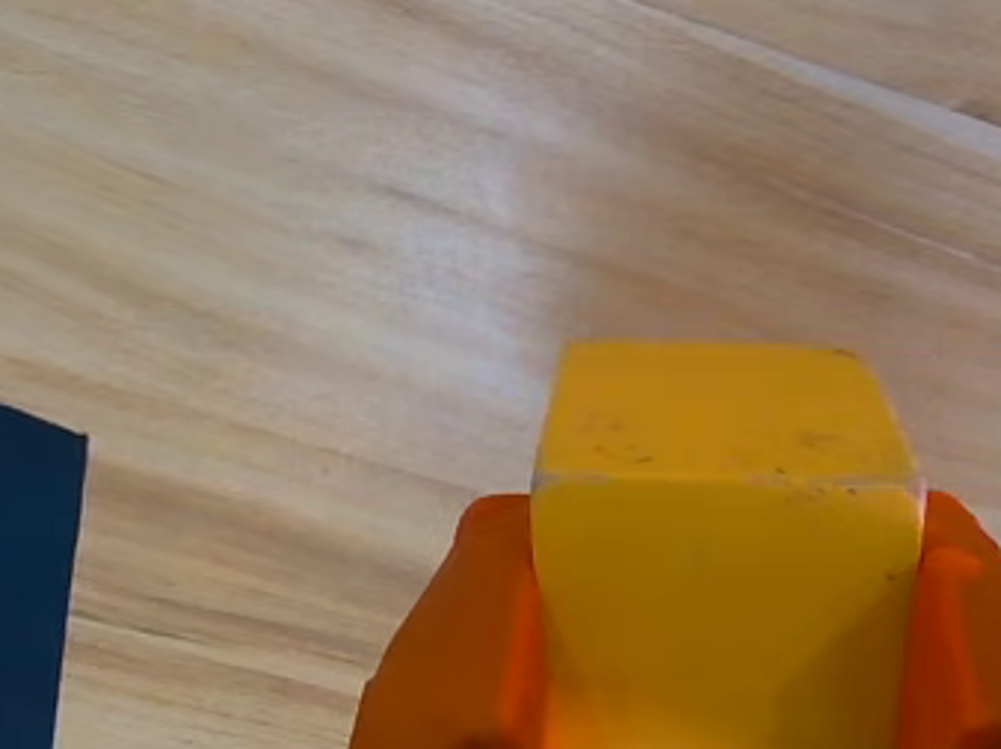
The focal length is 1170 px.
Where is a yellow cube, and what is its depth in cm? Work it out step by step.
Position in the image: (730, 489)
Edges: (537, 561), (916, 561)
Apparent size = 916 - 537 = 379 px
Actual size ≈ 4.0 cm
Depth = focal length × actual size / apparent size = 1170 × 4.0 / 379 = 12.3 cm
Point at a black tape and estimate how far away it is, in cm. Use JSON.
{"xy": [10, 472], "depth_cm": 18.7}
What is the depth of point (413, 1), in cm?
15.6
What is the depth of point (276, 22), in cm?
15.8
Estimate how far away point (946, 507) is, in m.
0.134
